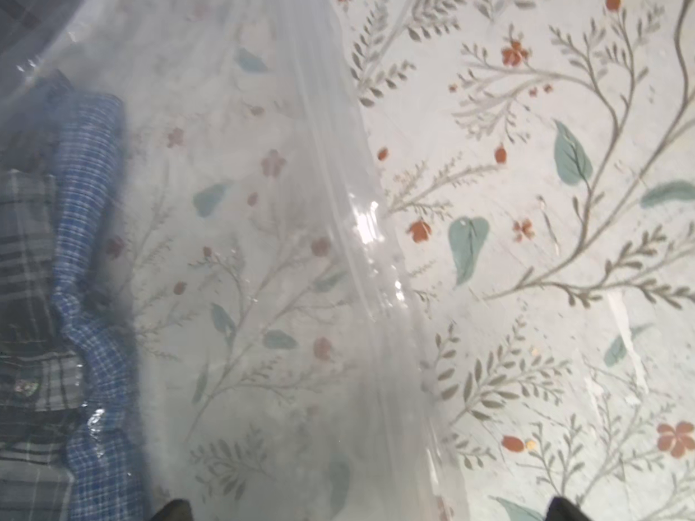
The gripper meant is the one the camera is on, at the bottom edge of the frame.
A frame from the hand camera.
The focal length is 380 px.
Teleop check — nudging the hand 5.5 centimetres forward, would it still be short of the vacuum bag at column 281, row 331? yes
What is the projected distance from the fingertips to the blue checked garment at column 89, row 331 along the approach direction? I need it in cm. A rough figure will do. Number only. 13
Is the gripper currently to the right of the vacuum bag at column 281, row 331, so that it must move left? yes
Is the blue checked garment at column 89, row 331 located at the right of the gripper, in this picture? no
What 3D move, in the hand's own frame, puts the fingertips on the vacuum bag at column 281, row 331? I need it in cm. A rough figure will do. 5 to the left / 2 down / 12 forward
